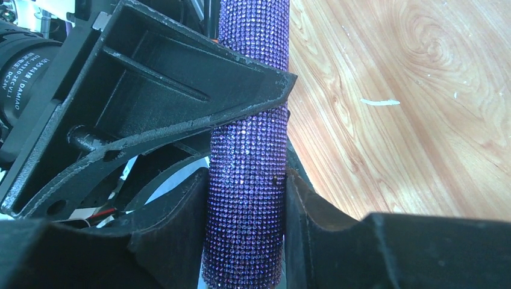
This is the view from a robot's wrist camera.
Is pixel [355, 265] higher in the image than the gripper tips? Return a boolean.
False
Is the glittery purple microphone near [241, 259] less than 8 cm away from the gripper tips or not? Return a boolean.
True
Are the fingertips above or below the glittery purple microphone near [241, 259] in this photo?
Above
